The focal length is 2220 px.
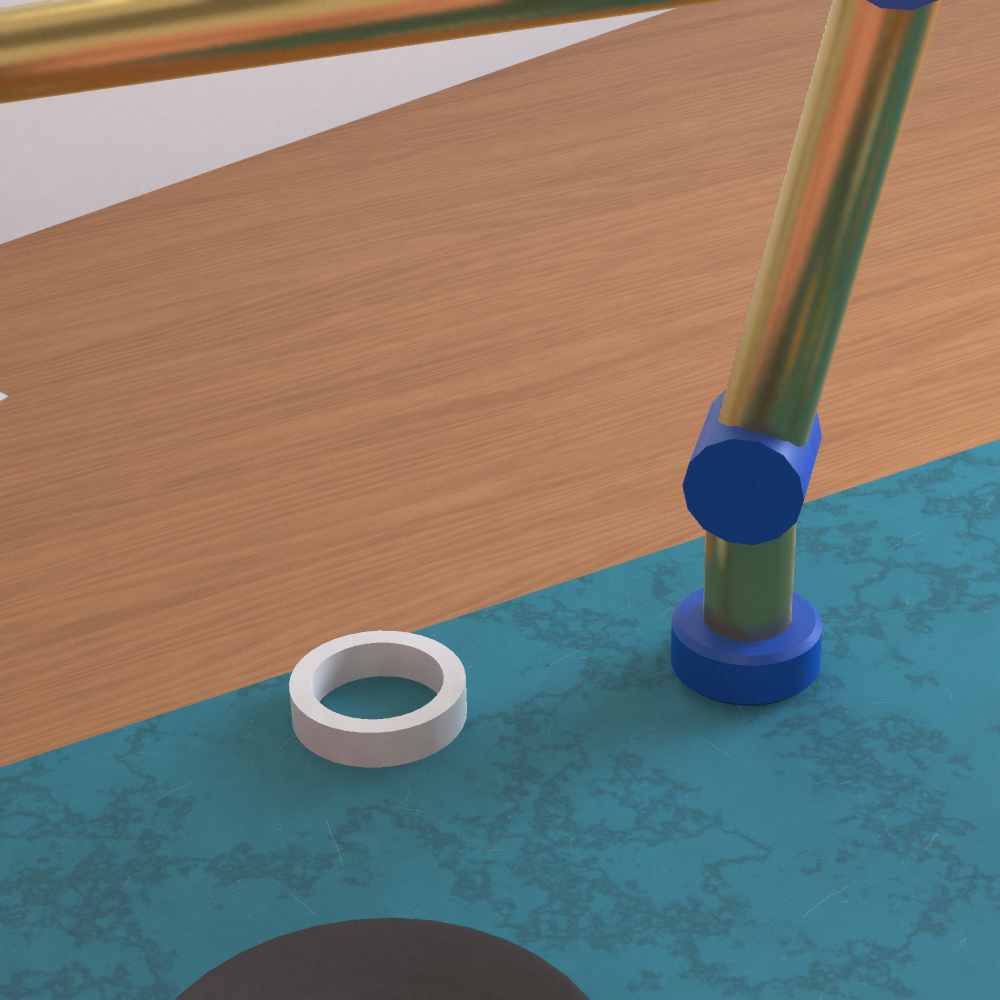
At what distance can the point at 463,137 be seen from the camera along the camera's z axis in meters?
3.721

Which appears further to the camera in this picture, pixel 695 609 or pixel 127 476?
pixel 127 476

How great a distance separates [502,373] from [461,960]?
193.8 cm

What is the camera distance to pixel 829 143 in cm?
111.3

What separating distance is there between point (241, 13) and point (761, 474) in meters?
0.370

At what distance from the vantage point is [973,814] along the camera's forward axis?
1191 millimetres

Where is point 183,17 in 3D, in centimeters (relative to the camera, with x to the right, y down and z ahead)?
(-16.7, -25.5, 117.2)

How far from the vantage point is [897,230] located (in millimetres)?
3352

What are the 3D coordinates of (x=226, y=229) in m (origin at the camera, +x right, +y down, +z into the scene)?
(-0.420, -0.416, 3.411)

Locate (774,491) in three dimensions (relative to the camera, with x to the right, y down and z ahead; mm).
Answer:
(149, -5, 1208)

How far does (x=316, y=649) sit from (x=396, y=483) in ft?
4.709

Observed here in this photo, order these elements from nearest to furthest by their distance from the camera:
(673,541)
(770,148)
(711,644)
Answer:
1. (711,644)
2. (673,541)
3. (770,148)

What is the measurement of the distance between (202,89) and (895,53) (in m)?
2.590

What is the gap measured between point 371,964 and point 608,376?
1.932 m

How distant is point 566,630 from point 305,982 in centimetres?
34.6

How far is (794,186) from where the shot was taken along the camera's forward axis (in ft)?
3.728

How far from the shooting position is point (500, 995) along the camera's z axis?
1.061 metres

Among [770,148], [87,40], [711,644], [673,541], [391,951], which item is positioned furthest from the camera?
[770,148]

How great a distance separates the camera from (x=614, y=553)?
8.455 ft

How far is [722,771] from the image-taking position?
1.228 metres

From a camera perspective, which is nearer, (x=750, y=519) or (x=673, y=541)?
(x=750, y=519)

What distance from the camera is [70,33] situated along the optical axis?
47.03 inches

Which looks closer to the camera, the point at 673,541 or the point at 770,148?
the point at 673,541
